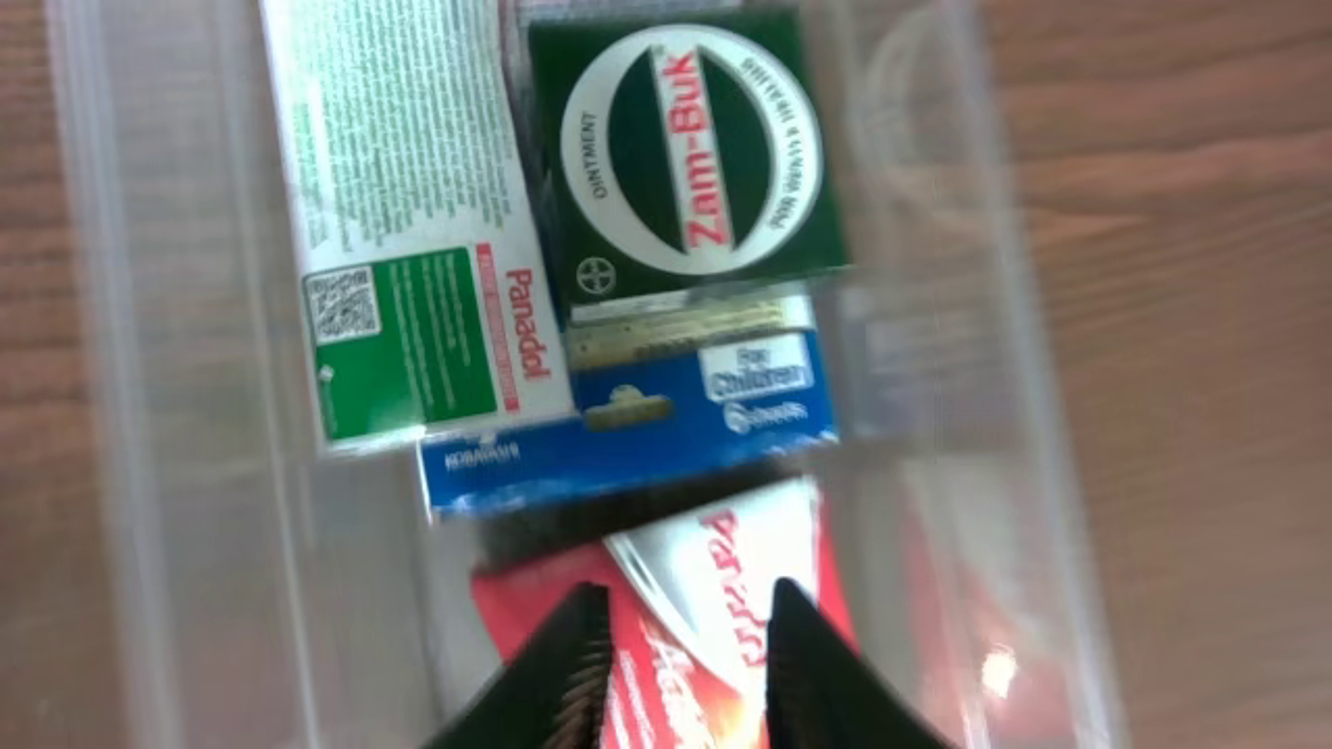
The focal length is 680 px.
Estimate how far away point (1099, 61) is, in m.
0.214
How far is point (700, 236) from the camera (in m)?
0.139
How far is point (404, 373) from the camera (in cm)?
12.8
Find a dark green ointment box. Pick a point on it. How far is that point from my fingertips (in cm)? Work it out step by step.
Where the fingertips would meet: pixel (664, 614), depth ≈ 9.5 cm
Dark green ointment box: pixel (681, 127), depth ≈ 14.0 cm
Ahead = object depth - fingertip depth = 14.0 - 9.5 = 4.5 cm
Right of the fingertips ≈ 0.3 cm
Down from the fingertips ≈ -8.5 cm
Total distance = √(ahead² + right² + down²) = √(4.5² + 0.3² + (-8.5)²) = 9.6 cm
